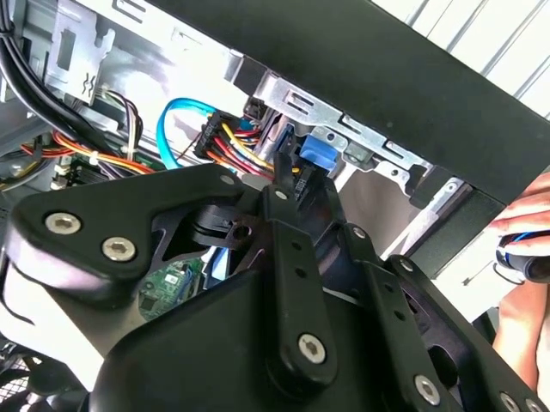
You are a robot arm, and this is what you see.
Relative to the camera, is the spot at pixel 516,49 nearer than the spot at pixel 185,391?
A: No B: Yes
A
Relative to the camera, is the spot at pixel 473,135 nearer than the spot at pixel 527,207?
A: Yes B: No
A
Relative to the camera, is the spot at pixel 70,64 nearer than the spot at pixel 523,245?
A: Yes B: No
A
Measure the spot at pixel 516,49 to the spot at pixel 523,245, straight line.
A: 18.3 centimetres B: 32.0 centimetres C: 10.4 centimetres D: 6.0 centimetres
A
